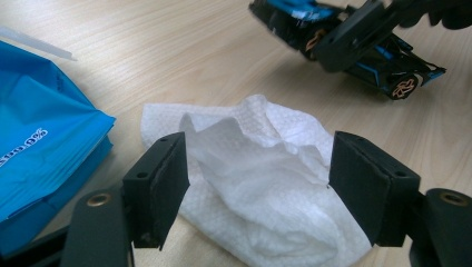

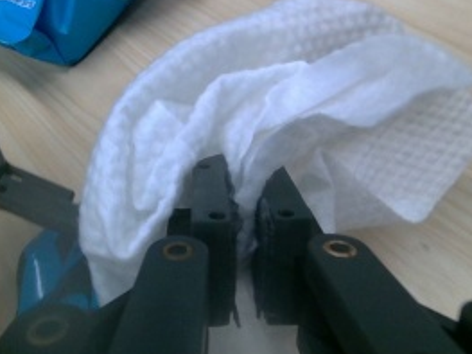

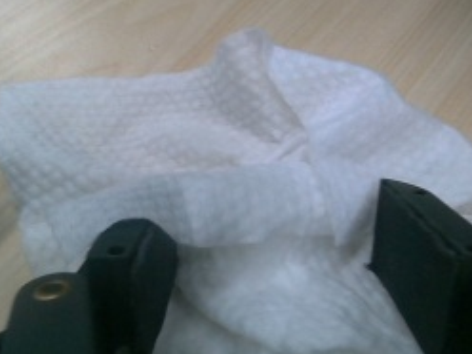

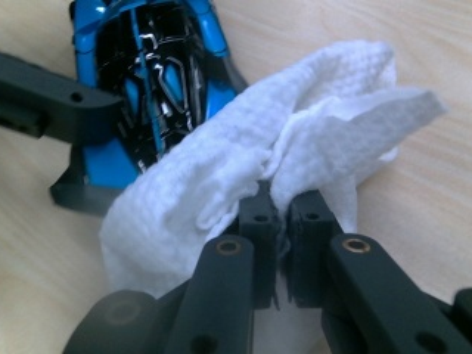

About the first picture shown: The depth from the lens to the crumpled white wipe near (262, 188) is 13 cm.
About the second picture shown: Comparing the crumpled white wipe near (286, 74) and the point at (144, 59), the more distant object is the point at (144, 59).
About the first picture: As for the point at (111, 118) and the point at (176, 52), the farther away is the point at (176, 52).
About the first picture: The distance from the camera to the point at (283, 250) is 12 cm.
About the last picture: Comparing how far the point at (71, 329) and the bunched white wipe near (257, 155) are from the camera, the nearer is the bunched white wipe near (257, 155).
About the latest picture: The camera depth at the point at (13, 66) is 9 cm.
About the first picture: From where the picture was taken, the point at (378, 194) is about 7 cm away.
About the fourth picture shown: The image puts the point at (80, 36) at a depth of 14 cm.
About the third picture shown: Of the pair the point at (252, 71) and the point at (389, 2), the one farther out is the point at (389, 2).
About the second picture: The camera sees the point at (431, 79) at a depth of 10 cm.
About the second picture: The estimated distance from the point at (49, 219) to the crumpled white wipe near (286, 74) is 9 cm.
